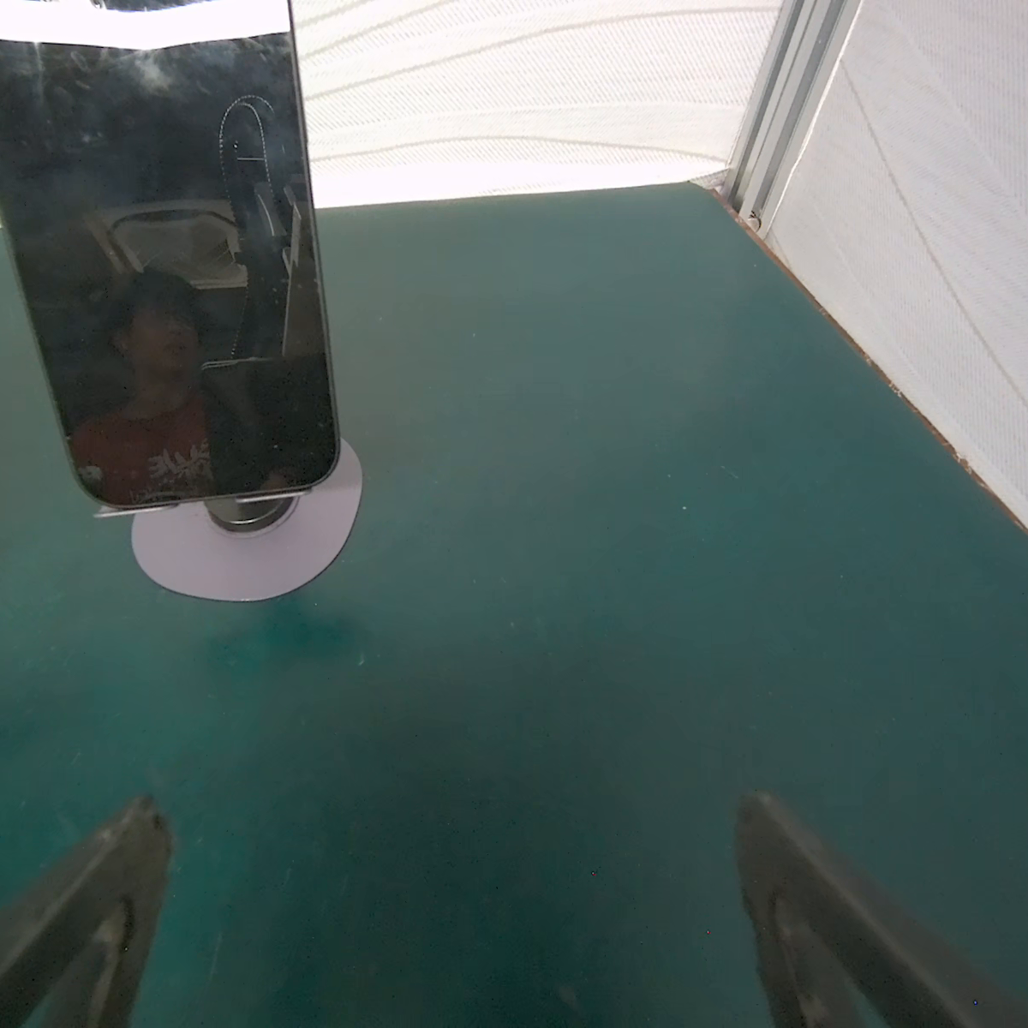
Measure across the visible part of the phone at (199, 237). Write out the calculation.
Actual size ≈ 7.1 cm
Edge pixels: (13, 258), (314, 225)
Apparent size = √((314 − 13)² + (258 − 225)²) = 303 px
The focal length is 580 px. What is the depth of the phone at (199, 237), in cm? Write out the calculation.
Depth = focal length × actual size ÷ apparent size = 580 × 7.1 ÷ 303 = 13.6 cm
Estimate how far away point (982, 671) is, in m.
0.188
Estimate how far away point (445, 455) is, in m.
0.242
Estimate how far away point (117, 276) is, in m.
0.143
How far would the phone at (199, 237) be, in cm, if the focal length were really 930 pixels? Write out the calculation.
Depth = focal length × actual size ÷ apparent size = 930 × 7.1 ÷ 303 = 21.8 cm
